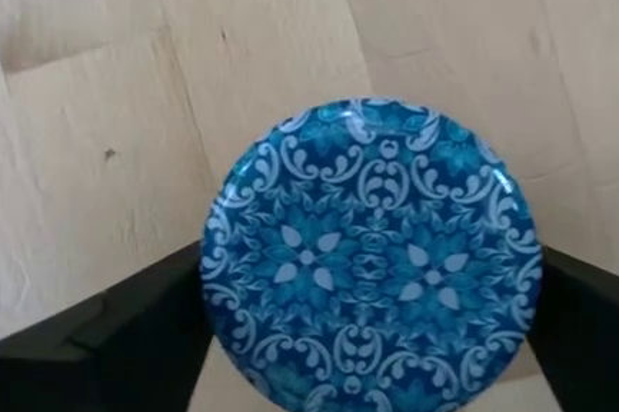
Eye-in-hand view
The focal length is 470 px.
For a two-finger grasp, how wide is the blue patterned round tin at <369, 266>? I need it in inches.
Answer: 2 inches
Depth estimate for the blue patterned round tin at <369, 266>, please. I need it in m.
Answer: 0.08 metres
